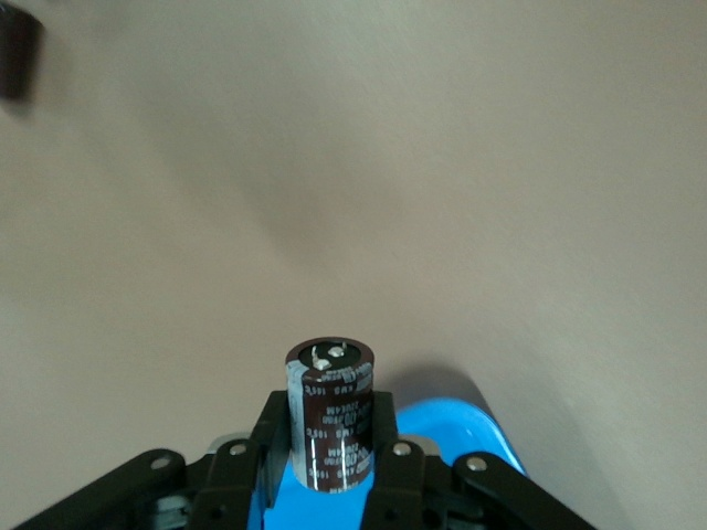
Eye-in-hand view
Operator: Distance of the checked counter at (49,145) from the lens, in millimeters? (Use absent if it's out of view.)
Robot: absent
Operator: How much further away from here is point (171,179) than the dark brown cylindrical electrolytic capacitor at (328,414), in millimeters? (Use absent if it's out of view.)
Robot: 162 mm.
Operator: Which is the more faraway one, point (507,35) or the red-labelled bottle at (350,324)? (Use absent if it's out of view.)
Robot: absent
